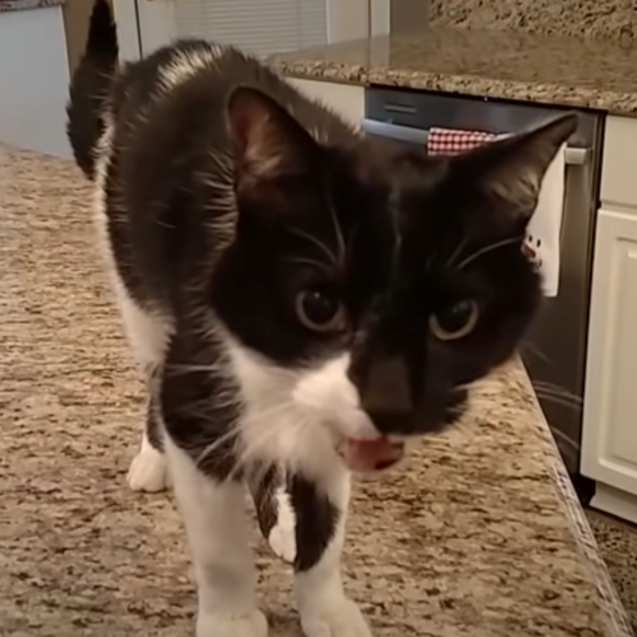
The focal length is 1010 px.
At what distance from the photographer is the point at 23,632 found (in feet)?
2.33

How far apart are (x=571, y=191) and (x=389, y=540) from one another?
1.61m

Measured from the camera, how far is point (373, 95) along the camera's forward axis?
2.57 m

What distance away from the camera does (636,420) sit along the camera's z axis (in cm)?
238

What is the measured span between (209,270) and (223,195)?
7 cm

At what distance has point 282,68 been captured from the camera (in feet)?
8.76

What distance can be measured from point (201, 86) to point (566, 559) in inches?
21.8

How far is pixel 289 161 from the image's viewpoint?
667 millimetres

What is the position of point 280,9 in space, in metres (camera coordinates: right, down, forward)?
(-0.14, -1.12, 3.67)

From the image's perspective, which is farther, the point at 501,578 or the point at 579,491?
the point at 579,491

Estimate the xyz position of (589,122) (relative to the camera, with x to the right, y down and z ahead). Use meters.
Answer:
(0.58, -0.42, 2.16)

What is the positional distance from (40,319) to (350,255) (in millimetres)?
649

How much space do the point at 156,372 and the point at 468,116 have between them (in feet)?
5.29

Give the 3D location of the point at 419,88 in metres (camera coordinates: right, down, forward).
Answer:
(0.24, -0.55, 2.43)

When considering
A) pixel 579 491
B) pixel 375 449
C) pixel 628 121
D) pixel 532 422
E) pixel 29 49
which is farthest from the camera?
pixel 29 49

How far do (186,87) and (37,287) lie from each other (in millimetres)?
400

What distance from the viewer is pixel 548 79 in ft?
7.38

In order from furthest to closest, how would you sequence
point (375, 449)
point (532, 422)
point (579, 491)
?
1. point (579, 491)
2. point (532, 422)
3. point (375, 449)

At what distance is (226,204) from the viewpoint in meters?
0.78

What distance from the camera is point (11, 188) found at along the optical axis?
1659 millimetres

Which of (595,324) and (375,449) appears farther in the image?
(595,324)

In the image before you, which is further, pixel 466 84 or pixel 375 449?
pixel 466 84

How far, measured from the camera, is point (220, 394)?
747 mm
